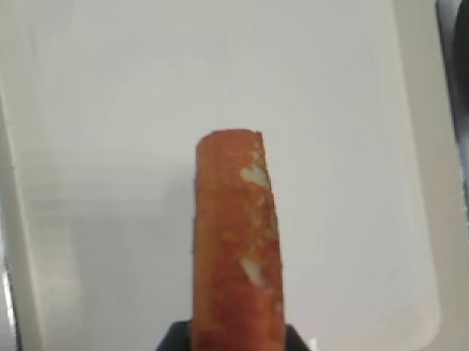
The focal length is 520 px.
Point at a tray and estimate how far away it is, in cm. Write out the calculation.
Position in the image: (103, 86)
Edge pixels: (4, 221), (456, 151)
Apparent size = √((456 − 4)² + (221 − 151)²) = 457 px
Actual size ≈ 24.5 cm
Depth = focal length × actual size ÷ apparent size = 520 × 24.5 ÷ 457 = 27.9 cm
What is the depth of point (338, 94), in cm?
30.5
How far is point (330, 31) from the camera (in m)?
0.30
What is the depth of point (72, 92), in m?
0.25
